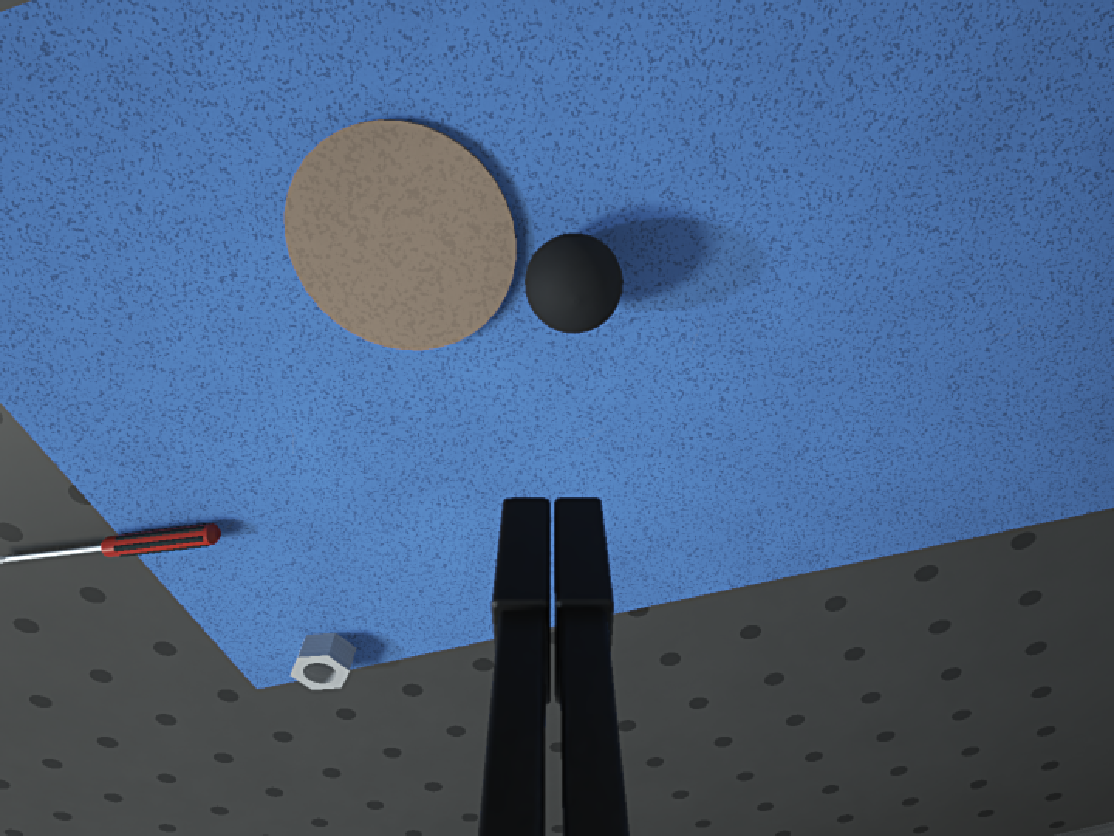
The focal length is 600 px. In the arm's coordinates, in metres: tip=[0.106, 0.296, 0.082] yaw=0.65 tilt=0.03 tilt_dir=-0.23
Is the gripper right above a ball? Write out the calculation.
Ball: at (573, 282)
Going straight down, the gripper lands at: (543, 291)
Gap right in the image ≈ 0.011 m
Gap up in the image ≈ 0.004 m
Image right, in the arm's axes = (cos(yaw), sin(yaw)) = (cos(0.65), sin(0.65)) = (0.796, 0.605)
Image up, in the arm's axes = (-sin(yaw), cos(yaw)) = (-0.605, 0.796)
Move = gap right * image right + gap up * image up = 0.011 * (0.796, 0.605) + 0.004 * (-0.605, 0.796) = (0.006, 0.010) m
New position = tip + move = (0.106, 0.296) + (0.006, 0.010) = (0.112, 0.306) m
Length of the move = sqrt(0.006^2 + 0.010^2) = 0.012 m
Lined up (within 0.02 m)? 0.012 < 0.02, so yes
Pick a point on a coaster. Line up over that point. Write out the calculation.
Coaster: at (399, 234)
Going straight down, the gripper lands at: (543, 291)
Gap right in the image ≈ -0.058 m
Gap up in the image ≈ 0.014 m
Image right, in the arm's axes = (cos(yaw), sin(yaw)) = (cos(0.65), sin(0.65)) = (0.796, 0.605)
Image up, in the arm's axes = (-sin(yaw), cos(yaw)) = (-0.605, 0.796)
Move = gap right * image right + gap up * image up = -0.058 * (0.796, 0.605) + 0.014 * (-0.605, 0.796) = (-0.055, -0.024) m
New position = tip + move = (0.106, 0.296) + (-0.055, -0.024) = (0.051, 0.272) m
Length of the move = sqrt((-0.055)^2 + (-0.024)^2) = 0.060 m
Already lined up (within 0.02 m)? 0.060 >= 0.02, so no
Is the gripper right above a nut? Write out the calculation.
Nut: at (325, 652)
Going straight down, the gripper lands at: (543, 291)
Gap right in the image ≈ -0.135 m
Gap up in the image ≈ -0.234 m
Image right, in the arm's axes = (cos(yaw), sin(yaw)) = (cos(0.65), sin(0.65)) = (0.796, 0.605)
Image up, in the arm's axes = (-sin(yaw), cos(yaw)) = (-0.605, 0.796)
Move = gap right * image right + gap up * image up = -0.135 * (0.796, 0.605) + (-0.234) * (-0.605, 0.796) = (0.034, -0.268) m
New position = tip + move = (0.106, 0.296) + (0.034, -0.268) = (0.140, 0.028) m
Length of the move = sqrt(0.034^2 + (-0.268)^2) = 0.270 m
Lined up (within 0.02 m)? 0.270 >= 0.02, so no
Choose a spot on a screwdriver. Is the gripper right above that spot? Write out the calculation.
Screwdriver: at (138, 542)
Going straight down, the gripper lands at: (543, 291)
Gap right in the image ≈ -0.218 m
Gap up in the image ≈ -0.146 m
Image right, in the arm's axes = (cos(yaw), sin(yaw)) = (cos(0.65), sin(0.65)) = (0.796, 0.605)
Image up, in the arm's axes = (-sin(yaw), cos(yaw)) = (-0.605, 0.796)
Move = gap right * image right + gap up * image up = -0.218 * (0.796, 0.605) + (-0.146) * (-0.605, 0.796) = (-0.085, -0.248) m
New position = tip + move = (0.106, 0.296) + (-0.085, -0.248) = (0.021, 0.048) m
Length of the move = sqrt((-0.085)^2 + (-0.248)^2) = 0.262 m
Lined up (within 0.02 m)? 0.262 >= 0.02, so no
